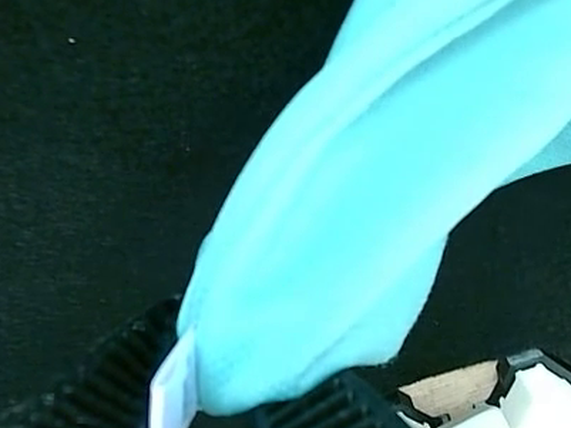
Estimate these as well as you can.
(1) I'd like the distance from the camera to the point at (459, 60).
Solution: 11.1 cm
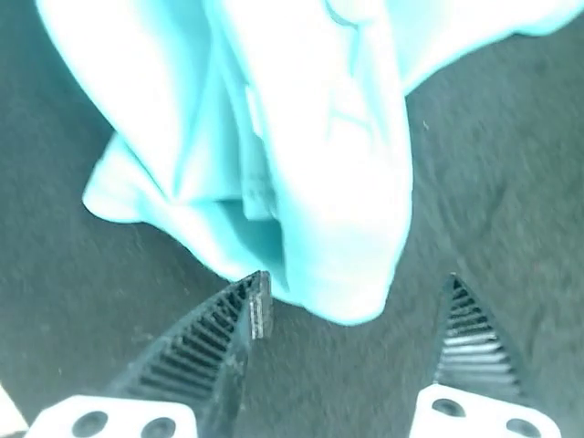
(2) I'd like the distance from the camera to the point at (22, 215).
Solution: 19.0 cm
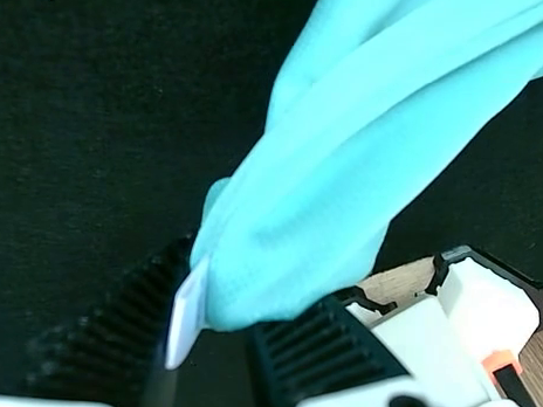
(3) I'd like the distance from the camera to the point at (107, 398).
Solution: 8.3 cm
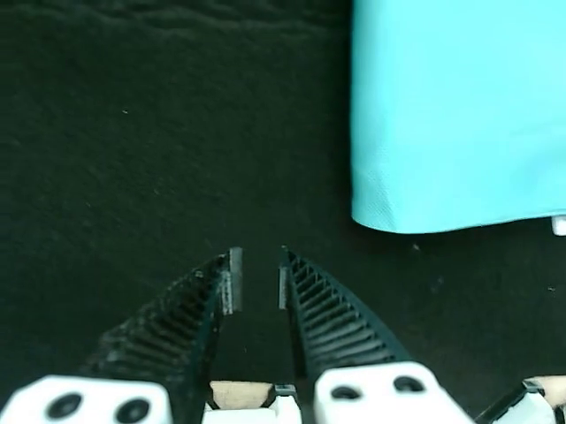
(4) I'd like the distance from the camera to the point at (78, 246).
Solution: 20.5 cm
